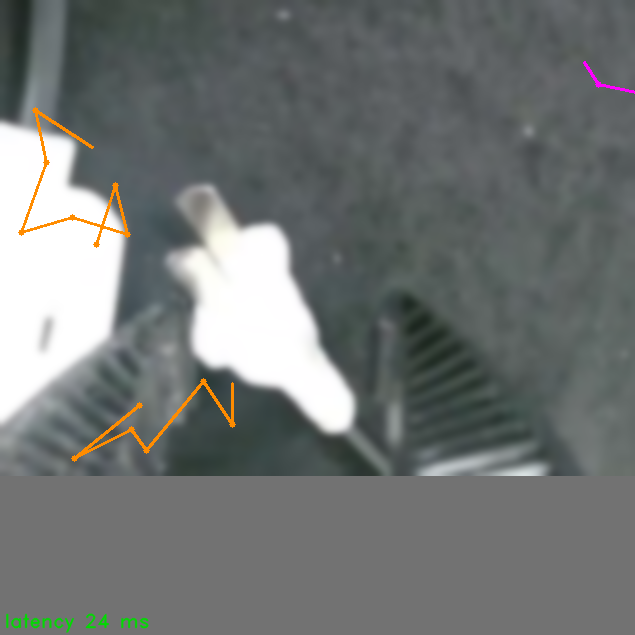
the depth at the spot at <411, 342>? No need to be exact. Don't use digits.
Five inches.
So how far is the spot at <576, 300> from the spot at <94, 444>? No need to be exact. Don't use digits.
Four inches.
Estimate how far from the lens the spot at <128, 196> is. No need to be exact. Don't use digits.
Five inches.
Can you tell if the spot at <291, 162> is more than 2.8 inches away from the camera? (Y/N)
Y.
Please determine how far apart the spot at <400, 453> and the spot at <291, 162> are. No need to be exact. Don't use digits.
Two inches.
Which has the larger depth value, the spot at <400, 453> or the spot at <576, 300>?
The spot at <576, 300>.
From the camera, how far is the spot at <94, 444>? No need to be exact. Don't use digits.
Four inches.
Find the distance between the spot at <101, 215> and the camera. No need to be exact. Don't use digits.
Four inches.
